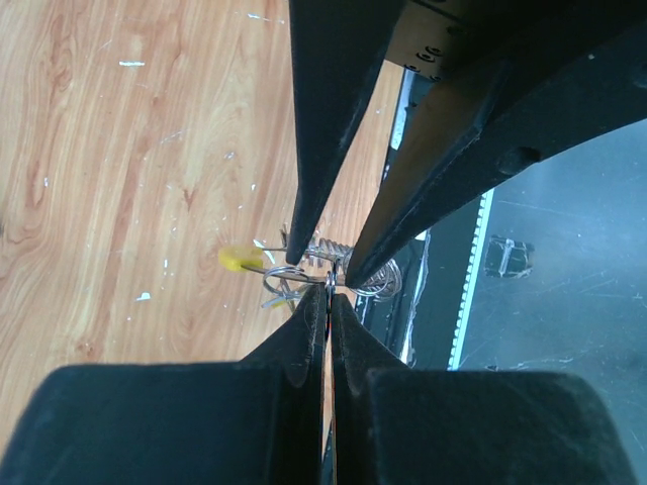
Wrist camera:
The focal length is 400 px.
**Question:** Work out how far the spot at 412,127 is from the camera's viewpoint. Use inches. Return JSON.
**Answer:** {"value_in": 5.3}

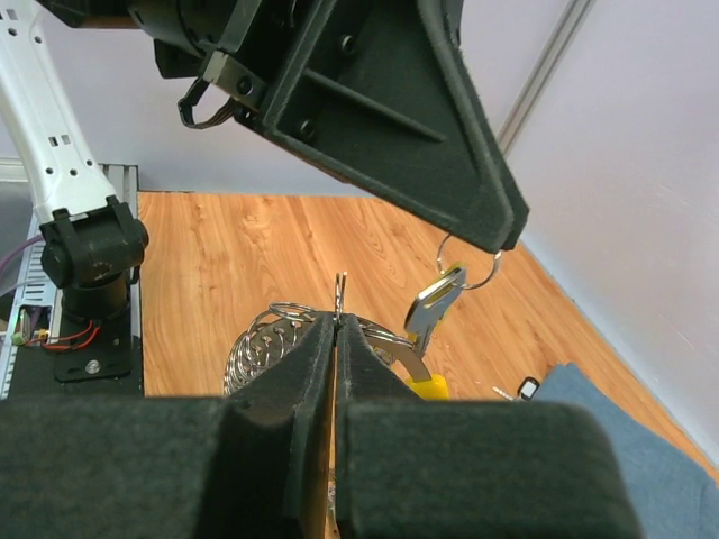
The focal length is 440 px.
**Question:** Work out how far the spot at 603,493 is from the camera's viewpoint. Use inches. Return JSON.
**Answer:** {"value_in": 1.2}

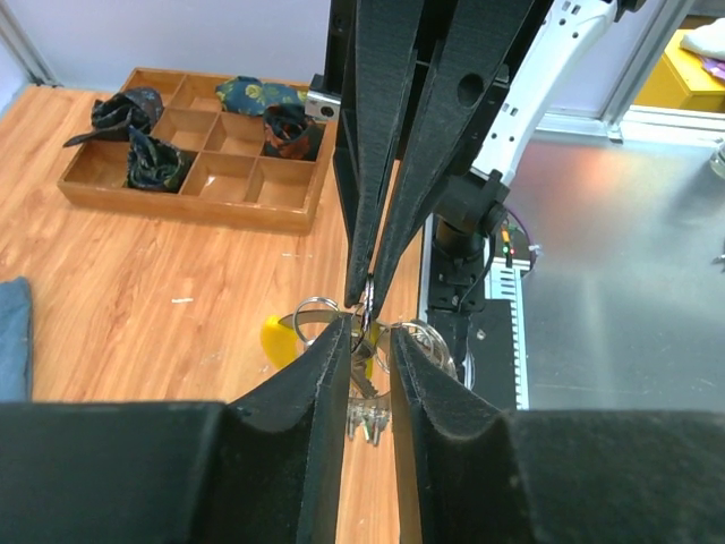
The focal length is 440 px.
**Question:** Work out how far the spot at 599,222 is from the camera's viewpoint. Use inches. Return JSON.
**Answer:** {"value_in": 25.0}

